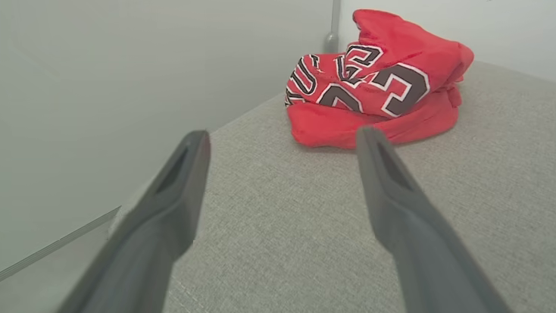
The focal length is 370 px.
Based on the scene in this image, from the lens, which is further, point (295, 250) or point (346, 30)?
point (346, 30)

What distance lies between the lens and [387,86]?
314mm

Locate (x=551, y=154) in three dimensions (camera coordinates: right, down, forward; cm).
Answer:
(24.4, 0.0, 31.5)

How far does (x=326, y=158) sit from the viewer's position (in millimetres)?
337

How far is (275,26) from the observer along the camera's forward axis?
0.741m

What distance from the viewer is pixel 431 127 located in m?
0.340

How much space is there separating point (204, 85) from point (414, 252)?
2.078ft

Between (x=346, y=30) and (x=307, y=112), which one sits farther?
(x=346, y=30)

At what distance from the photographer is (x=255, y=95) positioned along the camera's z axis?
784 mm

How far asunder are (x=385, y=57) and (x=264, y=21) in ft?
1.395

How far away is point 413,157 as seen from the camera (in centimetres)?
32.5

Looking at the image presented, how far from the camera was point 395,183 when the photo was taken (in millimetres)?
83

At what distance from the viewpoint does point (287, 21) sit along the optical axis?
763 mm

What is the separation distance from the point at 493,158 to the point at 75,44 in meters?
0.499

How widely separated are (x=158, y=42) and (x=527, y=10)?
64.5cm

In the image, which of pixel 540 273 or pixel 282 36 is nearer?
pixel 540 273

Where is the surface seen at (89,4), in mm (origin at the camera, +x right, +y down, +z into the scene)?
(-241, -194, 464)

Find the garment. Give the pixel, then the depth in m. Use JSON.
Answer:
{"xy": [382, 79], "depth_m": 0.316}
